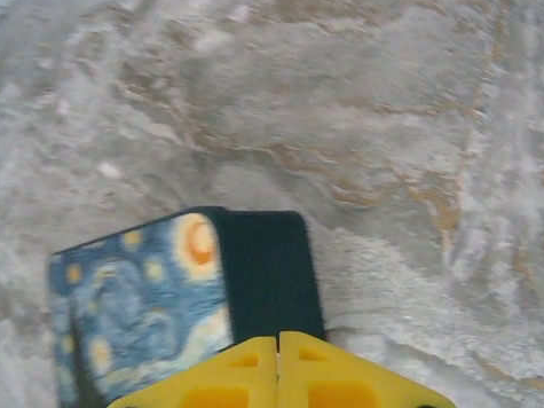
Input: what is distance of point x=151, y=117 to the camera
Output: Point x=151, y=117 is at a depth of 360 mm.
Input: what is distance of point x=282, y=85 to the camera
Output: Point x=282, y=85 is at a depth of 276 mm.
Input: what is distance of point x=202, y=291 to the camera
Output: Point x=202, y=291 is at a depth of 211 mm.
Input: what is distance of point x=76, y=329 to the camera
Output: Point x=76, y=329 is at a depth of 285 mm.
